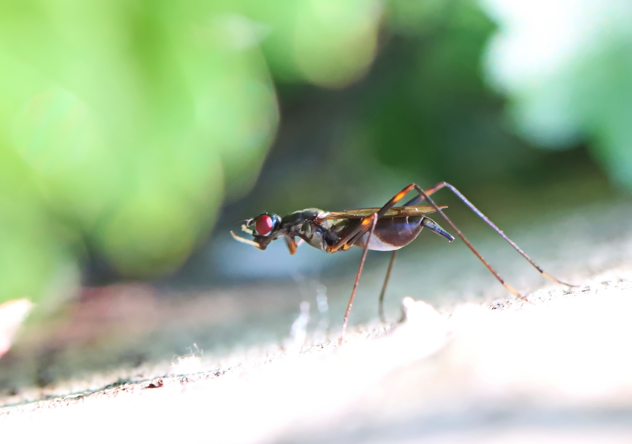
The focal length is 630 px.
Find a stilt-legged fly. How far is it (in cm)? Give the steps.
Pixel: (370, 232)
Opposite edges: (231, 232), (572, 286)
Apparent size = √((572 - 231)² + (286 - 232)²) = 345 px
True size ≈ 1.3 cm
Distance from the camera = focal length · true size / apparent size = 630 · 1.3 / 345 = 2.4 cm
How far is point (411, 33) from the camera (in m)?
0.032
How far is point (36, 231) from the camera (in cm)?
2.5
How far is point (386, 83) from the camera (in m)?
0.033
